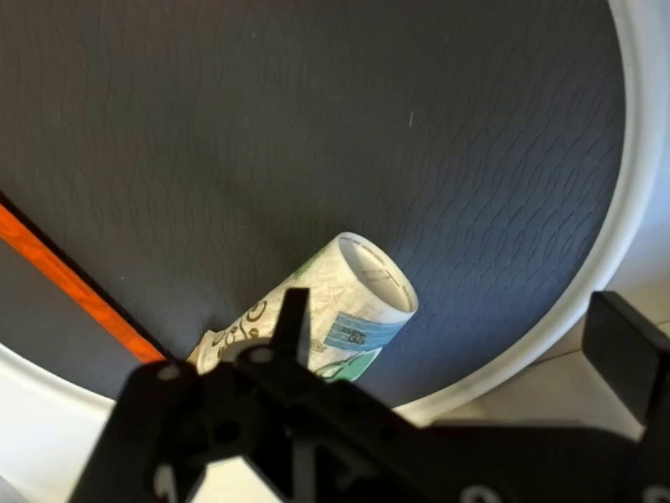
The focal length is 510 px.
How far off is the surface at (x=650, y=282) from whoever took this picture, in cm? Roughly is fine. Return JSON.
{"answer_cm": 35}
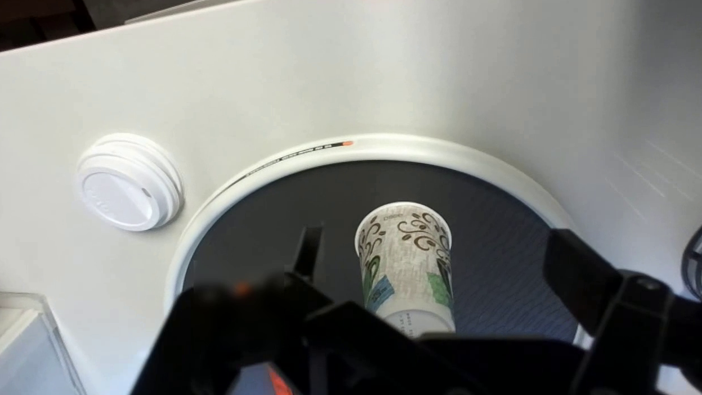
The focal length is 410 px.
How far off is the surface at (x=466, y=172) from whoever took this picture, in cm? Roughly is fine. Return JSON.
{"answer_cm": 34}
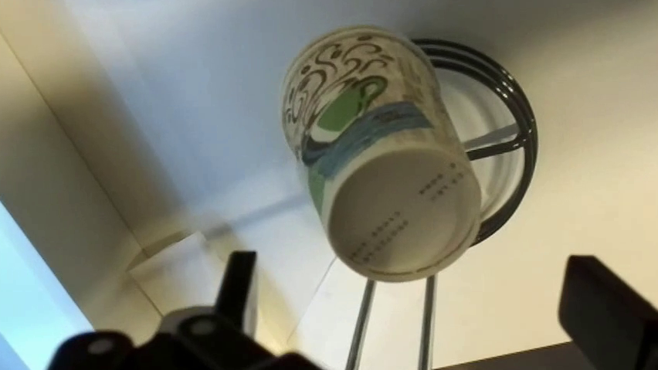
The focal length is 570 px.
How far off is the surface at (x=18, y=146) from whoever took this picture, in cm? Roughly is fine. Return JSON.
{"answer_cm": 45}
